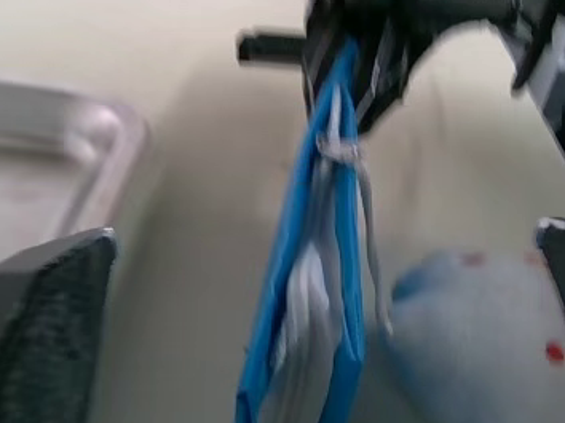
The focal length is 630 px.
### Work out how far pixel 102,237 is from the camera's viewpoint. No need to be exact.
Approx. 10 centimeters.

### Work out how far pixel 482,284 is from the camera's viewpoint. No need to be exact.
Approx. 25 centimeters.

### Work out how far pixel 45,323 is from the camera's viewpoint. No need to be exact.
Approx. 7 centimeters.

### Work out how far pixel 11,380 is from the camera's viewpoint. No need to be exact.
Approx. 7 centimeters.

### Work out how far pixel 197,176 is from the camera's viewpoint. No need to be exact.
Approx. 30 centimeters.

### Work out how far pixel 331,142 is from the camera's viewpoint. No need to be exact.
Approx. 16 centimeters.

